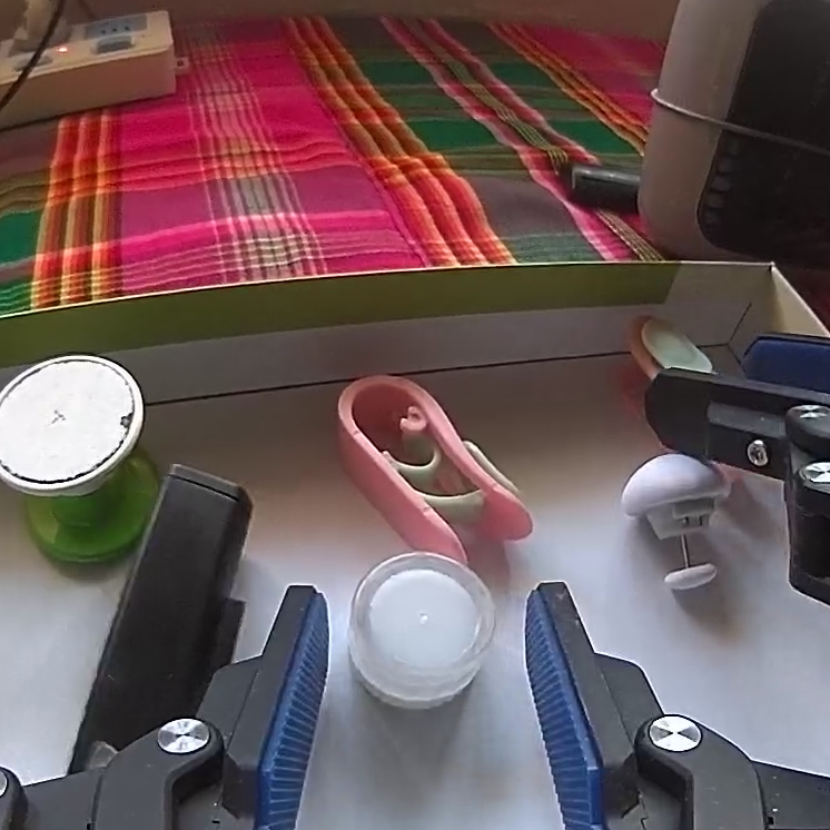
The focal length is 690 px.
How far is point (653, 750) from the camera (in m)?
0.07
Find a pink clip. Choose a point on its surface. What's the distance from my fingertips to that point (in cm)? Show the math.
Where the fingertips would meet: at (423, 608), depth ~ 13.1 cm
Pink clip: at (398, 442), depth ~ 15.2 cm
Ahead = object depth - fingertip depth = 15.2 - 13.1 = 2.1 cm
Right of the fingertips ~ -0.5 cm
Down from the fingertips ~ -3.2 cm
Distance = sqrt(ahead**2 + right**2 + down**2) = sqrt(2.1**2 + (-0.5)**2 + (-3.2)**2) = 3.9 cm
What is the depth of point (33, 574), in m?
0.13
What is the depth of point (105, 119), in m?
0.26
